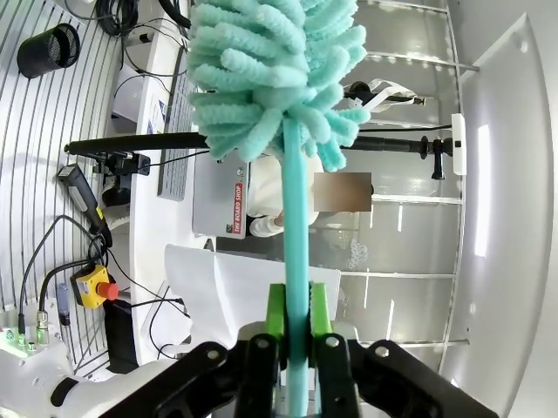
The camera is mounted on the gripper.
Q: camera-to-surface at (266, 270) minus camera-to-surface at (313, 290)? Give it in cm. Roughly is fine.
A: 45 centimetres.
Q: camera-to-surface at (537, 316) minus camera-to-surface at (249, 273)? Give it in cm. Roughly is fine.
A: 78 centimetres.
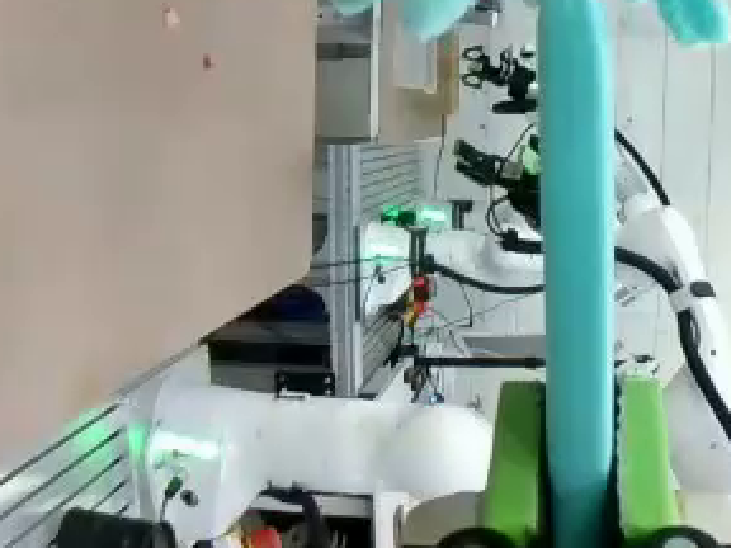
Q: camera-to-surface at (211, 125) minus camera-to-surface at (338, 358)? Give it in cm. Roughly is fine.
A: -127 centimetres.
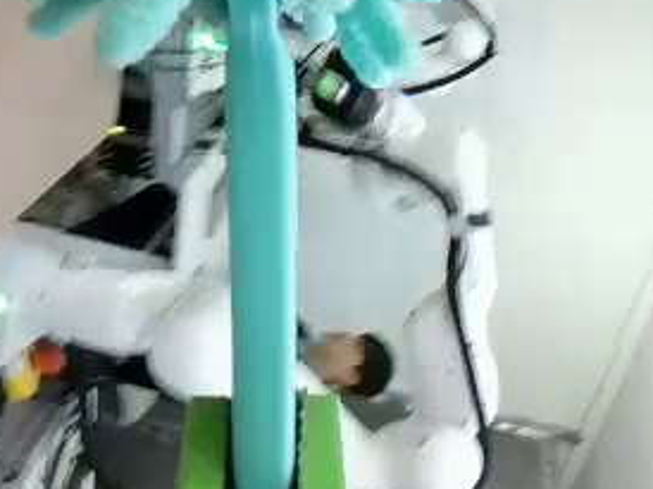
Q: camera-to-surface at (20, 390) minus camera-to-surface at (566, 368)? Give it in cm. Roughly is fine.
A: -283 centimetres.
